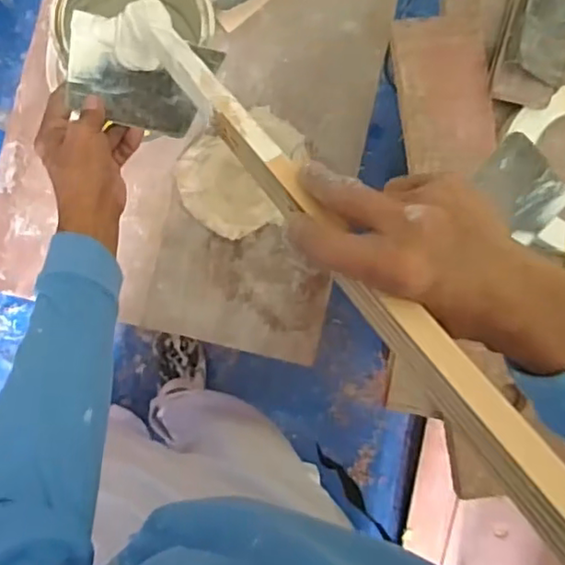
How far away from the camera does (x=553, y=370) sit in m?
0.348

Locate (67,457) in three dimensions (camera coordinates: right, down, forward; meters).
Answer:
(-0.149, 0.116, 0.398)

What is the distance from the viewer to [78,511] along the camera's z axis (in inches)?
15.67

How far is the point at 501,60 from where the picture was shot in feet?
2.320

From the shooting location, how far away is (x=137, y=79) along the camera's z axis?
0.534 m

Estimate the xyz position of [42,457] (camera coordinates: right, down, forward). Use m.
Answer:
(-0.162, 0.113, 0.387)

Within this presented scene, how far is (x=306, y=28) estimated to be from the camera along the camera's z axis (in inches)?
32.48

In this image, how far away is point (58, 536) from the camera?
375mm

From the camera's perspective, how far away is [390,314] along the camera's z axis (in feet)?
1.037

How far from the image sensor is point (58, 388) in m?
0.413

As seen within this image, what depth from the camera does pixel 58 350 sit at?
42.3cm

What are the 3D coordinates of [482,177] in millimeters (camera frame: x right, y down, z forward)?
(111, -65, 370)
